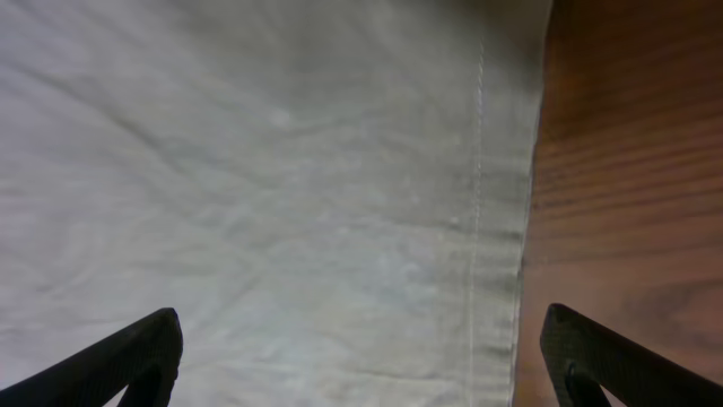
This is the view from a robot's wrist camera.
Query: I'm wondering how far the khaki cloth located at (282, 192) is from pixel (172, 52). In metres, please.
Result: 0.067 m
Query: Does pixel (426, 119) or the khaki cloth located at (282, 192) sit farther from the camera?
Result: the khaki cloth located at (282, 192)
Query: Depth reading at pixel (80, 365)? In metres, please.
Result: 0.064 m
Query: So which is further, pixel (402, 41) or pixel (467, 346)?
Result: pixel (467, 346)
Query: Camera-wise, pixel (634, 49) or pixel (172, 52), which is closer?
Result: pixel (634, 49)
Query: Work out how far pixel (288, 363) is from the camera's viewpoint. In metres, please.
Result: 0.214 m
